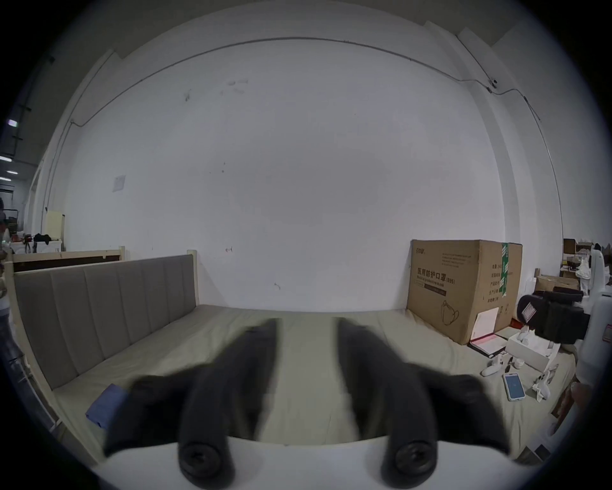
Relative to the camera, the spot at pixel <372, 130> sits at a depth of 113 cm.
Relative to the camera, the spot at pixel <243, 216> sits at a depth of 113 cm.
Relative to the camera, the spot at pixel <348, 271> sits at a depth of 115 cm.
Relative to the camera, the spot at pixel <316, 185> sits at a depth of 114 cm.
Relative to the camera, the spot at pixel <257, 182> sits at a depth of 113 cm.
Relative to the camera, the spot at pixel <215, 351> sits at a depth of 59 cm.
